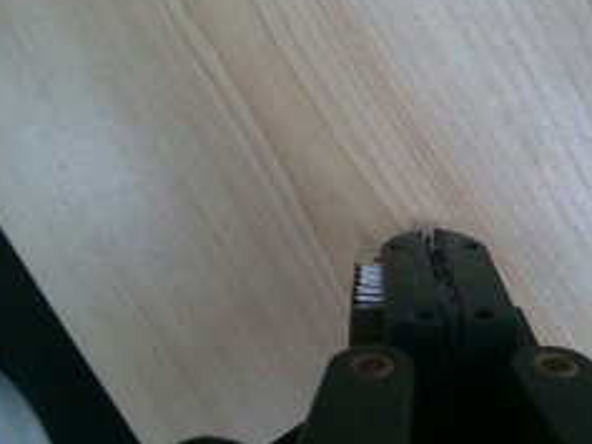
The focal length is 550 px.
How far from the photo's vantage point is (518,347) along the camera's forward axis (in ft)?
0.25

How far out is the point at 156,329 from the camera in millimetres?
184

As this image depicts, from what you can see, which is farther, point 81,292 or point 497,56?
point 81,292

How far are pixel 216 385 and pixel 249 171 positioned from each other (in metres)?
0.07

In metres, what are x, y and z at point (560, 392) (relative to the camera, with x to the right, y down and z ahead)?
(0.032, 0.021, 0.061)

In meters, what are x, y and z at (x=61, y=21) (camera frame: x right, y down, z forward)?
(-0.071, -0.062, 0.183)

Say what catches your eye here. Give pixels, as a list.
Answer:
- silver key [364,284]

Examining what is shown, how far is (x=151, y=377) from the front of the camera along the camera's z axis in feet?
0.61

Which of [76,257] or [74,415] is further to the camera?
[74,415]

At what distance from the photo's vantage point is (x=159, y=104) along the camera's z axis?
0.587 ft

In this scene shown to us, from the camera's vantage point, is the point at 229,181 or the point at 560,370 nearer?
the point at 560,370

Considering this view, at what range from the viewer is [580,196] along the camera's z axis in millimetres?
155

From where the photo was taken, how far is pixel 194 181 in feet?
0.58

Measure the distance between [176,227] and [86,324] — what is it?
45 millimetres

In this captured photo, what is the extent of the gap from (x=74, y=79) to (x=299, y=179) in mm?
77

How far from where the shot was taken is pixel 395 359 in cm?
7.2

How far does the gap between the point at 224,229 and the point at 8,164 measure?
0.237 ft

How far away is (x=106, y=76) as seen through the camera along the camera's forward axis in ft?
0.60
